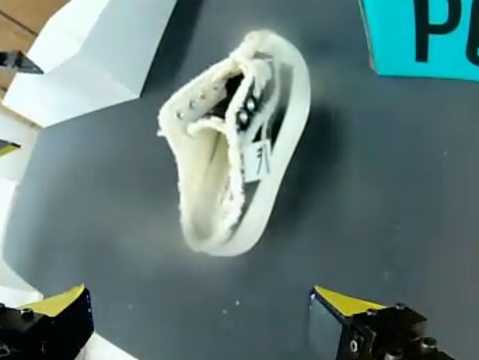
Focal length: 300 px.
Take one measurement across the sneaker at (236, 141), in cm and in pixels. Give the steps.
Actual size ≈ 13.7 cm
Edges: (158, 112), (289, 162)
Size in pixels = √((289 - 158)² + (162 - 112)²) = 140 px
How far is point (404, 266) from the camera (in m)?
0.207
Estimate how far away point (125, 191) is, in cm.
42.5
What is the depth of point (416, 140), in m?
0.230
